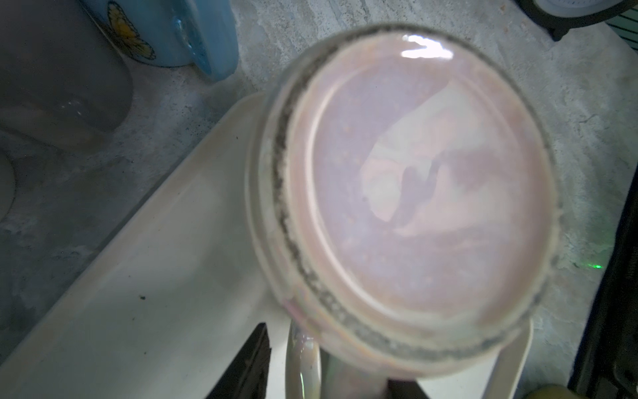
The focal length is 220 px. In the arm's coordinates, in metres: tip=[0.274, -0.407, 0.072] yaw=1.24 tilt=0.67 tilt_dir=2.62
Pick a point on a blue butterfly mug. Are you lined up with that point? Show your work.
Blue butterfly mug: pixel (164, 32)
Spot straight below the gripper: (312, 335)
Gap right in the picture ≈ -0.086 m
Gap up in the picture ≈ 0.155 m
Picture right, in the arm's axes = (cos(yaw), sin(yaw)) = (cos(1.24), sin(1.24)) = (0.325, 0.946)
Picture up, in the arm's axes = (-sin(yaw), cos(yaw)) = (-0.946, 0.325)
Move = gap right × picture right + gap up × picture up = -0.086 × (0.325, 0.946) + 0.155 × (-0.946, 0.325) = (-0.175, -0.031) m
Target = tip + move = (0.274, -0.407) + (-0.175, -0.031) = (0.099, -0.438) m
Distance to move = √((-0.175)² + (-0.031)²) = 0.178 m
Lined up (within 0.02 m)? 0.178 ≥ 0.02, so no
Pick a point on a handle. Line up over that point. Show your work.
Handle: pixel (202, 20)
Spot straight below the gripper: (312, 335)
Gap right in the picture ≈ -0.050 m
Gap up in the picture ≈ 0.124 m
Picture right, in the arm's axes = (cos(yaw), sin(yaw)) = (cos(1.24), sin(1.24)) = (0.325, 0.946)
Picture up, in the arm's axes = (-sin(yaw), cos(yaw)) = (-0.946, 0.325)
Move = gap right × picture right + gap up × picture up = -0.050 × (0.325, 0.946) + 0.124 × (-0.946, 0.325) = (-0.134, -0.007) m
Target = tip + move = (0.274, -0.407) + (-0.134, -0.007) = (0.140, -0.414) m
Distance to move = √((-0.134)² + (-0.007)²) = 0.134 m
Lined up before the move (within 0.02 m)? 0.134 ≥ 0.02, so no
